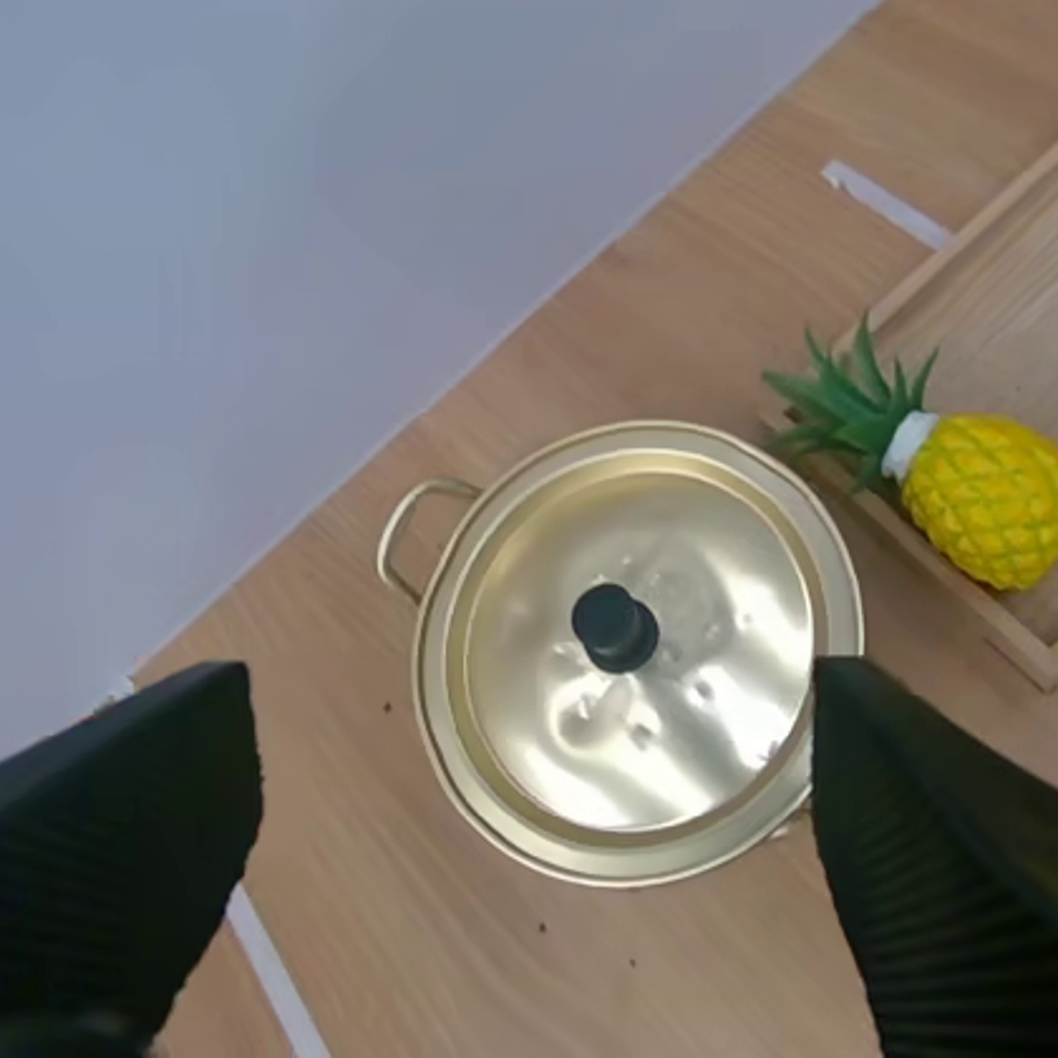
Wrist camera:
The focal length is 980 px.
- width across the black knob: 25 millimetres
